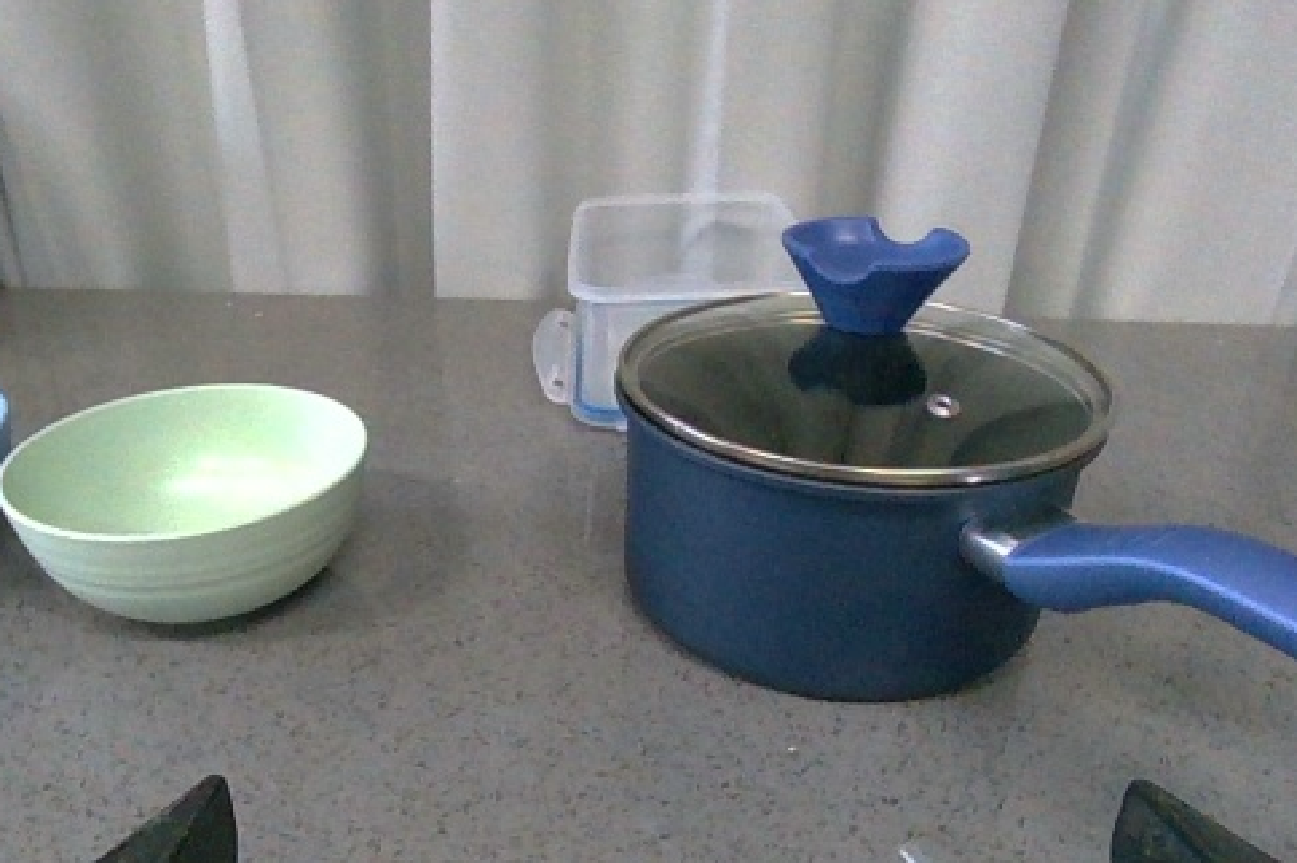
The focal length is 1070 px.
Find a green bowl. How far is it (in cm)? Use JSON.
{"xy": [183, 499], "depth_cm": 46.1}
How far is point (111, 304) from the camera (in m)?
0.750
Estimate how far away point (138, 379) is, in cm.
63.0
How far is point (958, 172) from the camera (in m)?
0.675
